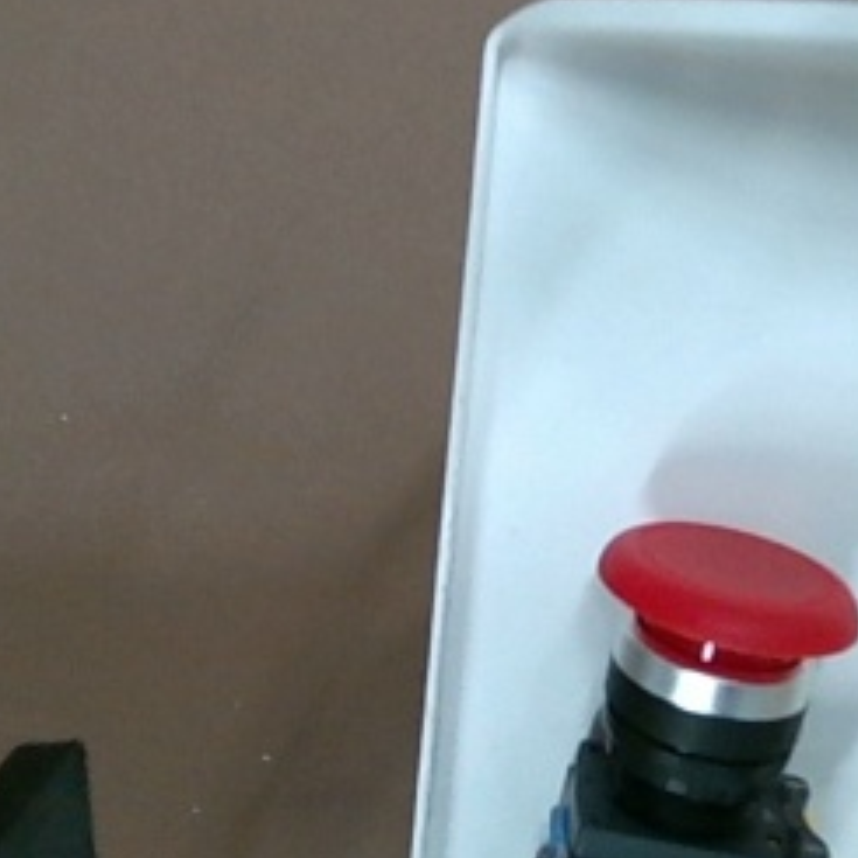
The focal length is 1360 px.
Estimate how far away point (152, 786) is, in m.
0.379
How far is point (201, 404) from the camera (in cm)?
36.6
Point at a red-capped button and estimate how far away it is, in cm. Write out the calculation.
Location: (730, 604)
Endpoints: (604, 560), (853, 643)
Span in the image = √((853 − 604)² + (643 − 560)²) = 262 px
Real span ≈ 3.9 cm
Distance = focal length × real span ÷ span in the image = 1360 × 3.9 ÷ 262 = 20.2 cm
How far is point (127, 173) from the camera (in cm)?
35.8
